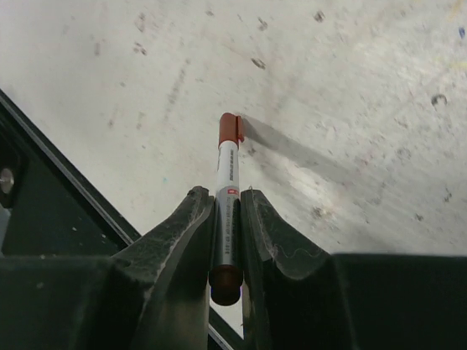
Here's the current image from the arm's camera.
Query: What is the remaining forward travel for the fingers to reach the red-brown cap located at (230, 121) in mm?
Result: About 66 mm.
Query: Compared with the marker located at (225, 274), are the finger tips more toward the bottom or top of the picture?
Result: Top.
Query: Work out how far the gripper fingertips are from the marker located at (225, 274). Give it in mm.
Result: About 48 mm.
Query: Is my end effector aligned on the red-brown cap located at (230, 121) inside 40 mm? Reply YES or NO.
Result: YES.
